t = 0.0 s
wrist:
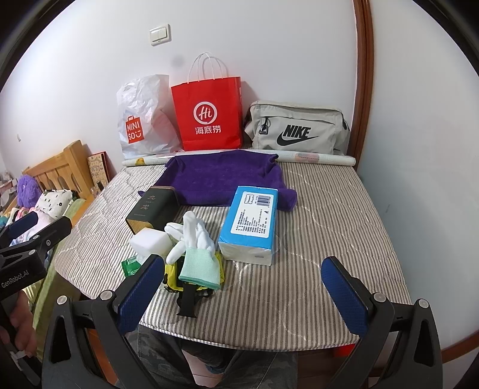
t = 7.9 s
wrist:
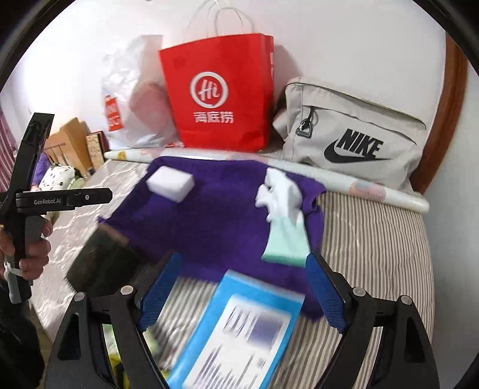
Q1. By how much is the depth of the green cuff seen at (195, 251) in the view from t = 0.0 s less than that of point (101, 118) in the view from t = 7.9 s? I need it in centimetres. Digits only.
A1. 29.0

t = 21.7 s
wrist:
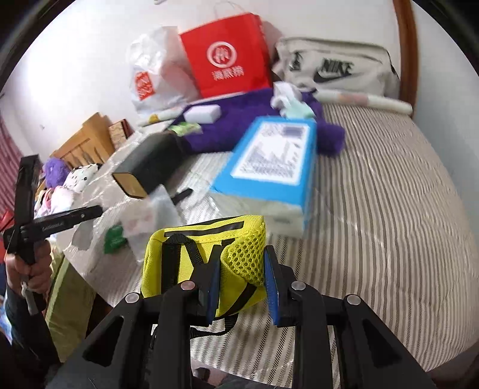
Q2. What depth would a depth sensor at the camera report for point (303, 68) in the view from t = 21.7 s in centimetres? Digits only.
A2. 37.0

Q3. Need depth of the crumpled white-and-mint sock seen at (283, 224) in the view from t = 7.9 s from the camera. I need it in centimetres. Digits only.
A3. 23.9

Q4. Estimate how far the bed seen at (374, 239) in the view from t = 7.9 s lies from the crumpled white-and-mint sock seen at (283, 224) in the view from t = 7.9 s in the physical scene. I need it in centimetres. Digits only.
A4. 18.0

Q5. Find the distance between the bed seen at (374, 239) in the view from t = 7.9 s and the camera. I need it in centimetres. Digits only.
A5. 26.0

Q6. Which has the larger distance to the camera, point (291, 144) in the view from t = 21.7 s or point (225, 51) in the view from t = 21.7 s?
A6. point (225, 51) in the view from t = 21.7 s

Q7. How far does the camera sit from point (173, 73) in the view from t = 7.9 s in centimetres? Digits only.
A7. 30.9

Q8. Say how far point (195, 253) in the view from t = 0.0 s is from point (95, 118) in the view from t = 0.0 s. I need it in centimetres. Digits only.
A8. 96.7

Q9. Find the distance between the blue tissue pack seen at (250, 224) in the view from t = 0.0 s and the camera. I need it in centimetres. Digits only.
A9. 32.2

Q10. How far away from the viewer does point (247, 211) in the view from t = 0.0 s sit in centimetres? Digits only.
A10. 34.6

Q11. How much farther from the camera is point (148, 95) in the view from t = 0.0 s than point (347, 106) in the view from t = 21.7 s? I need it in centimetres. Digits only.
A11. 14.6

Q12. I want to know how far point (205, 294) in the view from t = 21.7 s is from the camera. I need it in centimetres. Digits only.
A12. 7.1

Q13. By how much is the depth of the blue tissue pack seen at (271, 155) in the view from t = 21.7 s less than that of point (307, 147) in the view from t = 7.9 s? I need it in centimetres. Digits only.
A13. 14.8

